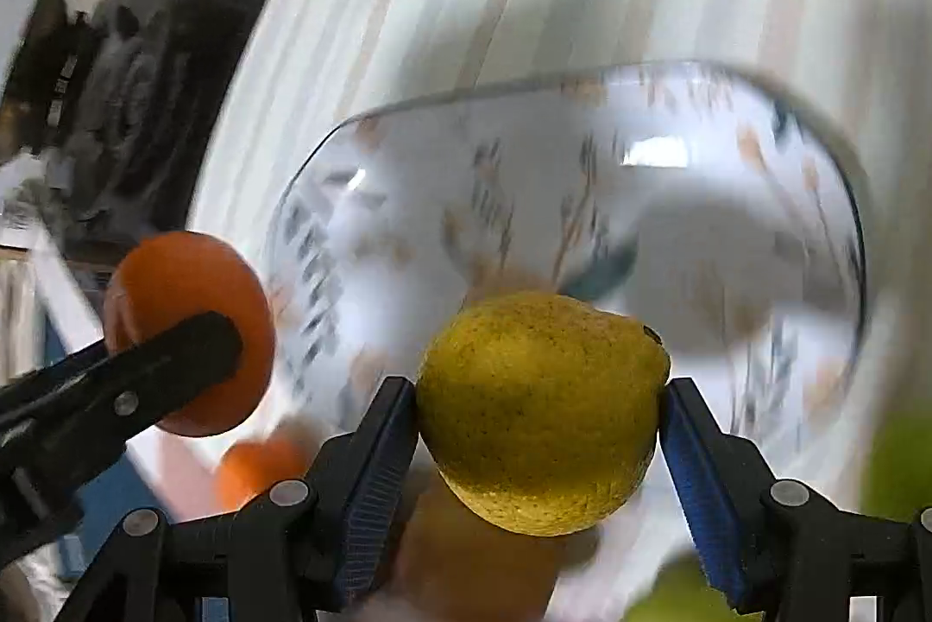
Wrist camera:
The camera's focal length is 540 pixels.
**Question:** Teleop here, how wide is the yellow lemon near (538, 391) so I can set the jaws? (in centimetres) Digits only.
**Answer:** 5.3

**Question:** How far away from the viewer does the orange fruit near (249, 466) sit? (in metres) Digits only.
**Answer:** 0.240

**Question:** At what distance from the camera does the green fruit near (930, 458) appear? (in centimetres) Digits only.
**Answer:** 14.8

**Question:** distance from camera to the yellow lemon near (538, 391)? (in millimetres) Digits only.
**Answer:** 103

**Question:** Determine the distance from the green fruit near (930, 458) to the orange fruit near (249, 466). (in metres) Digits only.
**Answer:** 0.316

